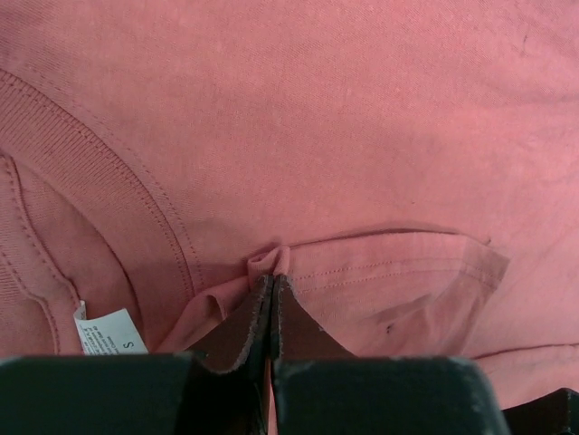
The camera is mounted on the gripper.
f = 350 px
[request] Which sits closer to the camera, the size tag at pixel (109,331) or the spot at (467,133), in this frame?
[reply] Closer: the size tag at pixel (109,331)
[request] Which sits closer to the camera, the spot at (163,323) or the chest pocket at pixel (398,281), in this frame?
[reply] Closer: the spot at (163,323)
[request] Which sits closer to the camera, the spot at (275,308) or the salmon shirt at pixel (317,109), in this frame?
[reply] Closer: the spot at (275,308)
